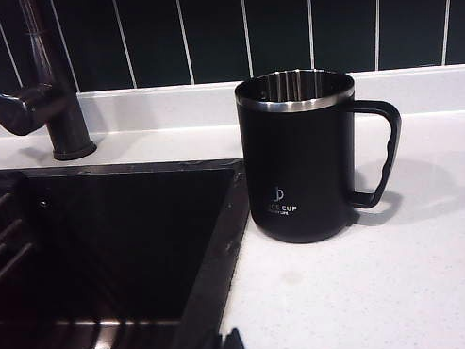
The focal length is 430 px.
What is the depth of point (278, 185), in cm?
29.9
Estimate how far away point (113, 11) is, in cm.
52.1
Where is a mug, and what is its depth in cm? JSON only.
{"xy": [303, 156], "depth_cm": 28.4}
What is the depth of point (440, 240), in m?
0.308
